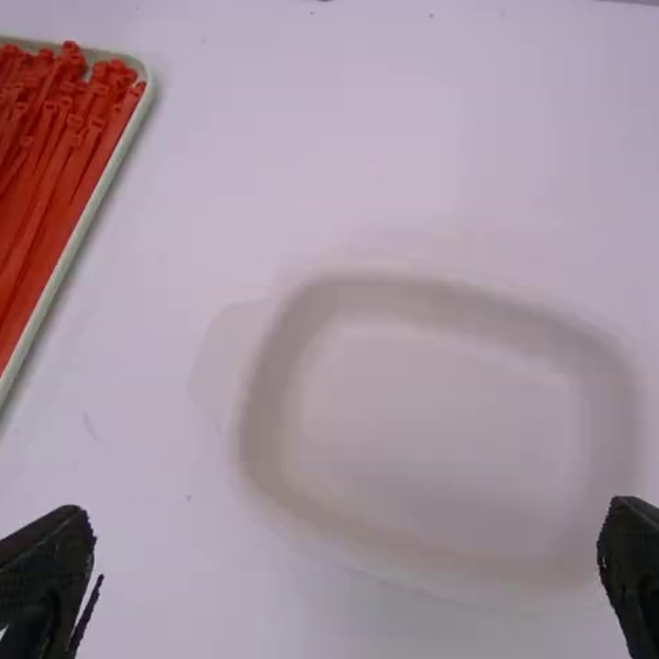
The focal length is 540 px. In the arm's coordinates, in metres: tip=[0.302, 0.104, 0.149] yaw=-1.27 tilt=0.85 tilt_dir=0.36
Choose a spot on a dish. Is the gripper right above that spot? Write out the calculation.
Dish: pixel (440, 413)
Going straight down, the gripper lands at: (375, 547)
Error right in the picture ~ 0.035 m
Error up in the picture ~ 0.066 m
Picture right, in the arm's axes = (cos(yaw), sin(yaw)) = (cos(-1.27), sin(-1.27)) = (0.296, -0.955)
Picture up, in the arm's axes = (-sin(yaw), cos(yaw)) = (0.955, 0.296)
Move = error right * picture right + error up * picture up = 0.035 * (0.296, -0.955) + 0.066 * (0.955, 0.296) = (0.073, -0.014) m
New position = tip + move = (0.302, 0.104) + (0.073, -0.014) = (0.375, 0.090) m
Length of the move = sqrt(0.073**2 + (-0.014)**2) = 0.074 m
Lined up (within 0.02 m)? 0.074 >= 0.02, so no
